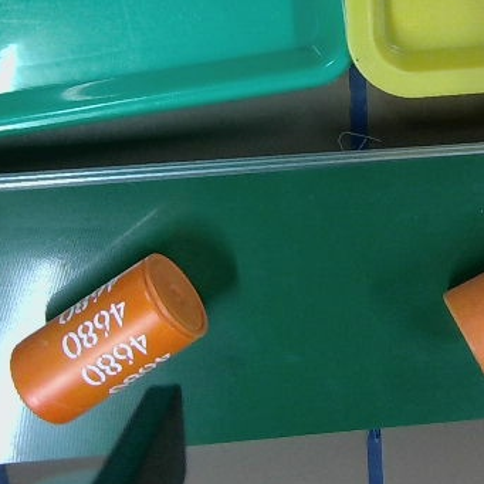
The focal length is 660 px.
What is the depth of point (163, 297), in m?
0.300
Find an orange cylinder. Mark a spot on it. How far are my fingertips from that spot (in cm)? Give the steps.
Where the fingertips would meet: at (380, 401), depth ≈ 16.0 cm
Orange cylinder: at (136, 321), depth ≈ 29.5 cm
Ahead = object depth - fingertip depth = 29.5 - 16.0 = 13.5 cm
Right of the fingertips ≈ -10.0 cm
Down from the fingertips ≈ 1.5 cm
Total distance = sqrt(ahead^2 + right^2 + down^2) = sqrt(13.5^2 + (-10.0)^2 + 1.5^2) = 16.9 cm
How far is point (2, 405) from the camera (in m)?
0.335
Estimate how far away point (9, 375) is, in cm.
33.2
